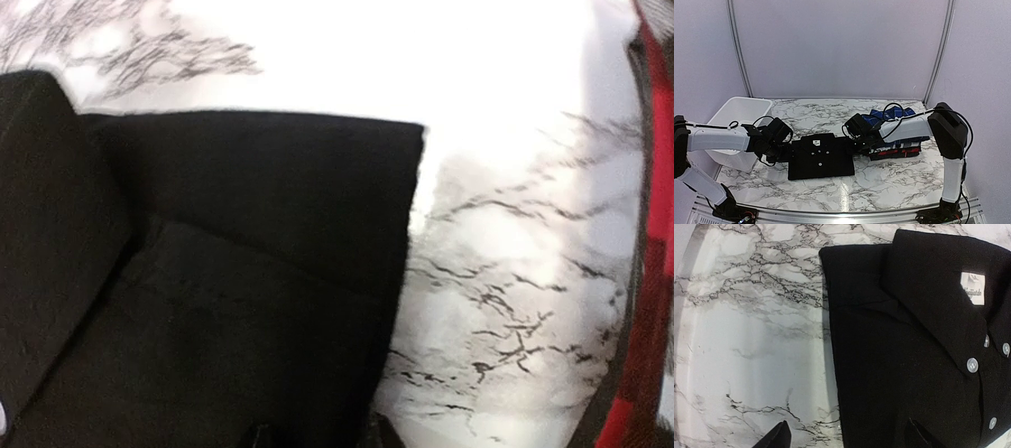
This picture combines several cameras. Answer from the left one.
I want to know how far the black cloth seen at (x=184, y=318) is from the camera.
Options: 103 millimetres | 165 millimetres
103 millimetres
Left/right offset of the black cloth seen at (x=184, y=318) with respect to the end effector?
Options: left: 36 millimetres | right: 36 millimetres
left: 36 millimetres
According to the camera on the gripper, do we move up or down to point at the black cloth seen at (x=184, y=318)?
Options: up | down
up
